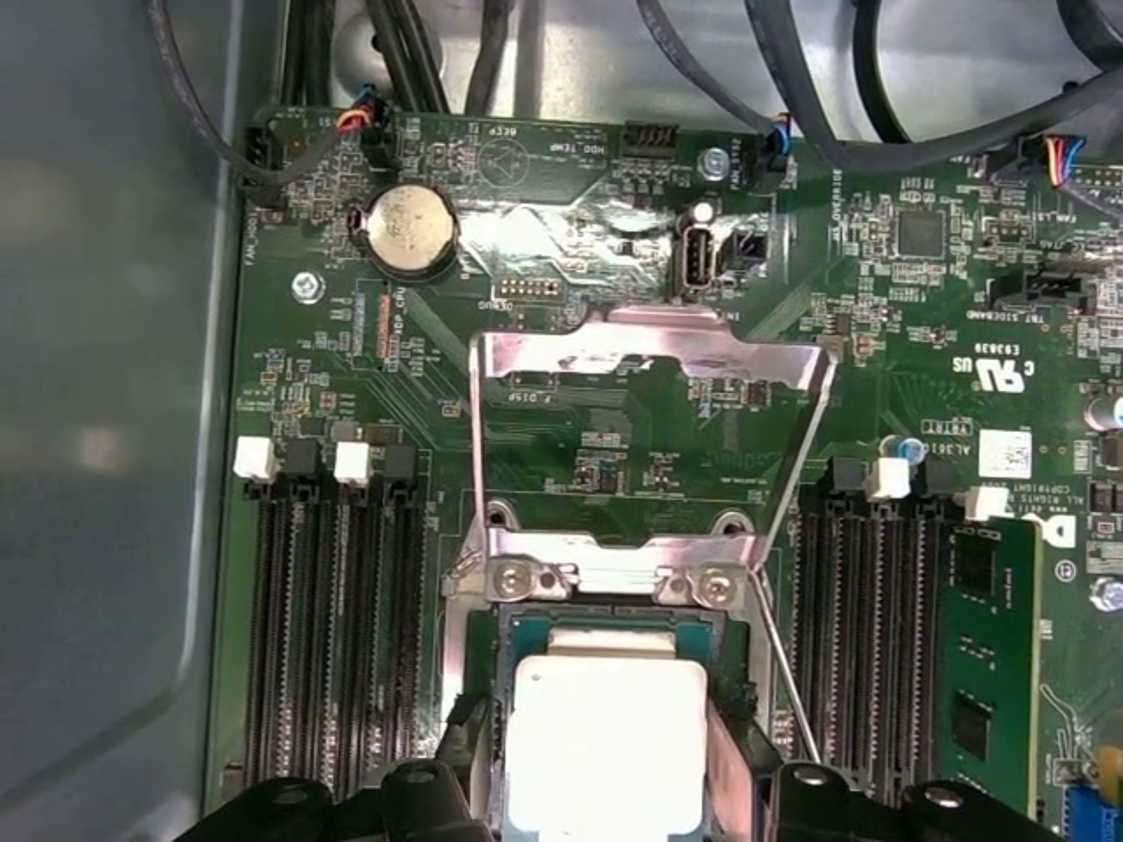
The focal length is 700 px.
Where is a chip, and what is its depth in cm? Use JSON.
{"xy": [918, 227], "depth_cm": 16.9}
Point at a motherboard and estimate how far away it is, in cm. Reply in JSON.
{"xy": [934, 465], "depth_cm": 15.0}
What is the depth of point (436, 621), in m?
0.160
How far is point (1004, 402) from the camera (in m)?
0.169
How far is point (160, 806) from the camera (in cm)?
14.4
